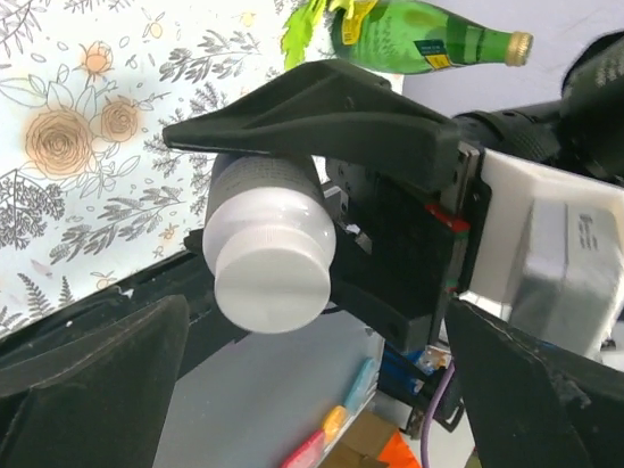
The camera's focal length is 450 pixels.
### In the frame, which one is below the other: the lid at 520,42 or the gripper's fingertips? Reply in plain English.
In the frame, the gripper's fingertips are below the lid at 520,42.

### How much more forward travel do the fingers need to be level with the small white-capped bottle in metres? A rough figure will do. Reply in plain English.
Around 0.01 m to go.

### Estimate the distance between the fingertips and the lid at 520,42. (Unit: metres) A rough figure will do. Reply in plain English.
Around 0.35 m, I'd say.

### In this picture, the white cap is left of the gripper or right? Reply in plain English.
Looks like left.

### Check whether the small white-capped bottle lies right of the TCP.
no

